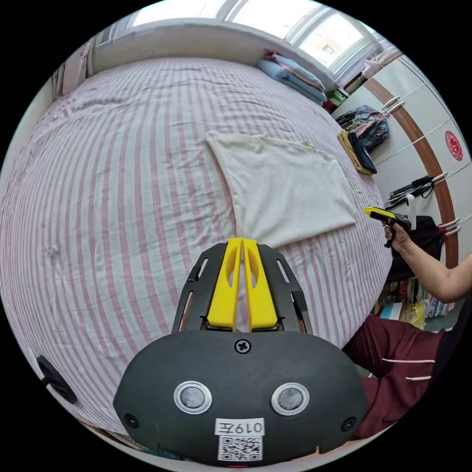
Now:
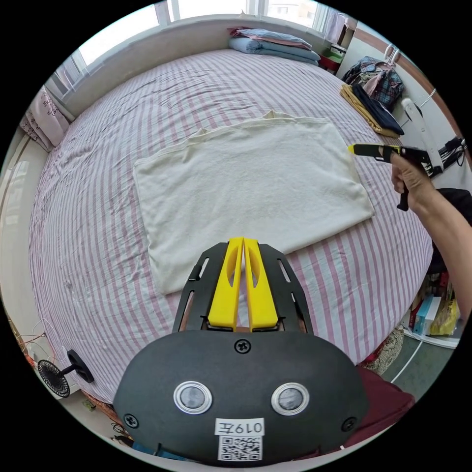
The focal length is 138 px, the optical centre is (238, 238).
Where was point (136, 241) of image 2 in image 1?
[209, 203]
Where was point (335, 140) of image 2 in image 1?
[337, 172]
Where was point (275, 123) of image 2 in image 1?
[309, 152]
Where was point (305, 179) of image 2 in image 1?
[326, 192]
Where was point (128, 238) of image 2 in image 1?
[196, 198]
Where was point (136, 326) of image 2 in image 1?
hidden
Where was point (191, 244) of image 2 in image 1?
[272, 215]
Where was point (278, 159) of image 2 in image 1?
[313, 176]
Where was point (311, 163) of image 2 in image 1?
[328, 184]
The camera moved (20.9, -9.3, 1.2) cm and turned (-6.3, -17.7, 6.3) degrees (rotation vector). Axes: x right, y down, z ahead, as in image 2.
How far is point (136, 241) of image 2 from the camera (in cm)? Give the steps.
Same point in image 1: (209, 203)
Lens distortion: too large to triangulate
Depth ≈ 22.3 cm
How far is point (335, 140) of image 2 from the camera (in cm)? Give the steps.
Same point in image 1: (337, 172)
Lens distortion: too large to triangulate
Depth ≈ 22.3 cm
